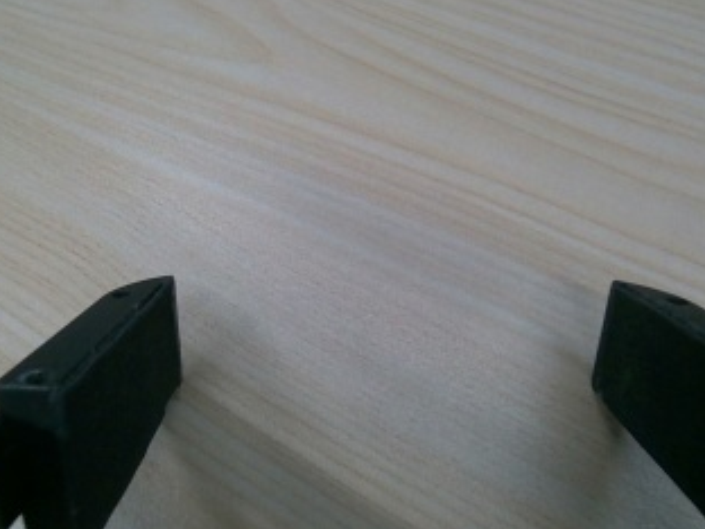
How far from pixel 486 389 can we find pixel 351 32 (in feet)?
0.371

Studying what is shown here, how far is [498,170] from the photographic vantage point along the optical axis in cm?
12.7

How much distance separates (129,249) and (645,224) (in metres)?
0.123

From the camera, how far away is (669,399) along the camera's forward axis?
0.234 ft

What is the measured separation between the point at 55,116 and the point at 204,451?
10.2 centimetres

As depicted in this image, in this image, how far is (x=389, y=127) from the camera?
0.437 feet

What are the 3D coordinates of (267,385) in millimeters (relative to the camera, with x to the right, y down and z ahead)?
(-17, 25, 99)

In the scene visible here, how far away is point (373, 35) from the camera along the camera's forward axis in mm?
151

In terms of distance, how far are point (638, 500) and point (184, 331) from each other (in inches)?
3.70

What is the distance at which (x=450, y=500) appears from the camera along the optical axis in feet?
0.295

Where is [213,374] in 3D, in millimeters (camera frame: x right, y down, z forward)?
(-29, 23, 100)

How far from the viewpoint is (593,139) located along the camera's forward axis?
133 mm

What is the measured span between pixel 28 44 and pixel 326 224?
0.113 meters

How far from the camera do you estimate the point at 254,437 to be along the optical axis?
94 mm

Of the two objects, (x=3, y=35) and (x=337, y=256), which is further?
(x=3, y=35)

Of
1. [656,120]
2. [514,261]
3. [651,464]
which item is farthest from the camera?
[656,120]

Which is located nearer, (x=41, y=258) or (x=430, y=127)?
(x=41, y=258)

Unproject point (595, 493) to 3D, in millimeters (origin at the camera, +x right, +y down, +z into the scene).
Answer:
(45, 42, 91)

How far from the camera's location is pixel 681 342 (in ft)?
0.226

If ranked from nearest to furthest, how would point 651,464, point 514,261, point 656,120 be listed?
1. point 651,464
2. point 514,261
3. point 656,120

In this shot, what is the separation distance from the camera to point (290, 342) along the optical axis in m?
0.104

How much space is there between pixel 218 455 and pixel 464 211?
78 millimetres
